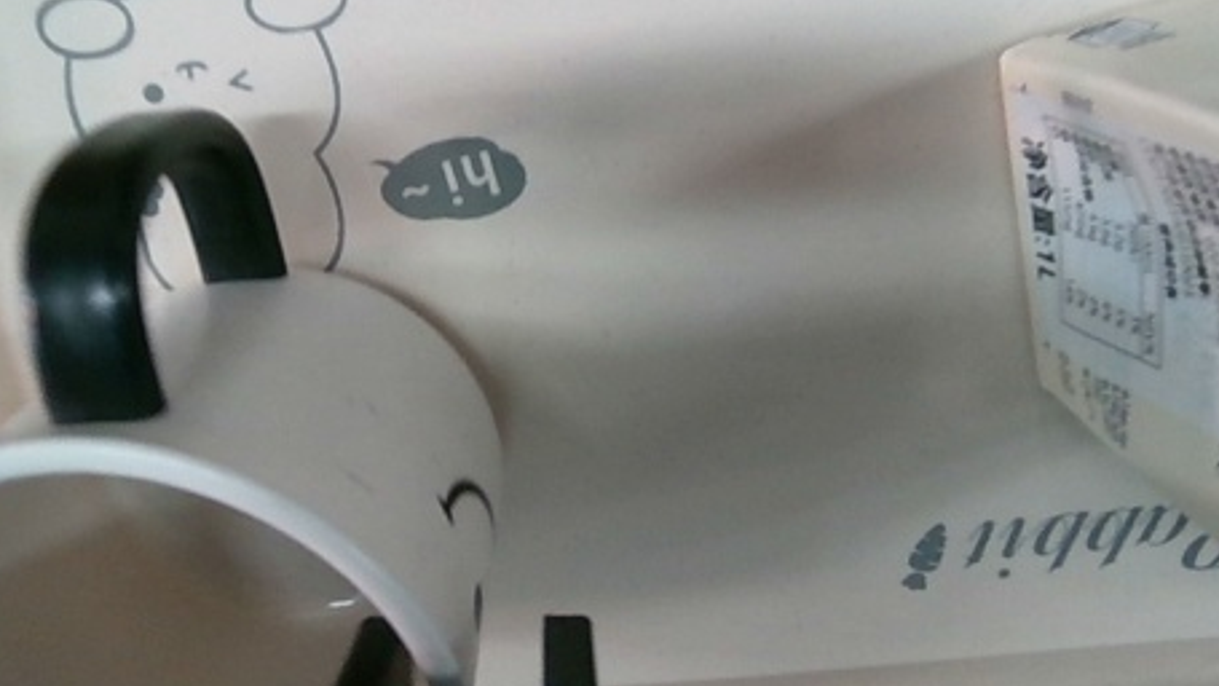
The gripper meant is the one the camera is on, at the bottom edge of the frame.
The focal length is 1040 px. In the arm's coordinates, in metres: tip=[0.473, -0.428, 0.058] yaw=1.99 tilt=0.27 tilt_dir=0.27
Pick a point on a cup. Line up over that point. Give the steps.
Cup: at (137, 580)
Where the gripper would land: (476, 677)
Offset right in the image ≈ -0.074 m
Offset up in the image ≈ -0.013 m (measured parallel to the ground, though from here the point appears above the landing spot)
Image right, in the arm's axes = (cos(yaw), sin(yaw)) = (cos(1.99), sin(1.99)) = (-0.407, 0.913)
Image up, in the arm's axes = (-sin(yaw), cos(yaw)) = (-0.913, -0.407)
Move = offset right × image right + offset up × image up = -0.074 × (-0.407, 0.913) + (-0.013) × (-0.913, -0.407) = (0.042, -0.062) m
Target = tip + move = (0.473, -0.428) + (0.042, -0.062) = (0.515, -0.490) m
Length of the move = √(0.042² + (-0.062)²) = 0.075 m
Already lined up (within 0.02 m)? 0.075 ≥ 0.02, so no
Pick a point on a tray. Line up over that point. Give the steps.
Tray: at (614, 4)
Where the gripper would land: (476, 677)
Offset right in the image ≈ 0.023 m
Offset up in the image ≈ 0.097 m
Image right, in the arm's axes = (cos(yaw), sin(yaw)) = (cos(1.99), sin(1.99)) = (-0.407, 0.913)
Image up, in the arm's axes = (-sin(yaw), cos(yaw)) = (-0.913, -0.407)
Move = offset right × image right + offset up × image up = 0.023 × (-0.407, 0.913) + 0.097 × (-0.913, -0.407) = (-0.098, -0.018) m
Target = tip + move = (0.473, -0.428) + (-0.098, -0.018) = (0.375, -0.446) m
Length of the move = √((-0.098)² + (-0.018)²) = 0.100 m
Already lined up (within 0.02 m)? 0.100 ≥ 0.02, so no
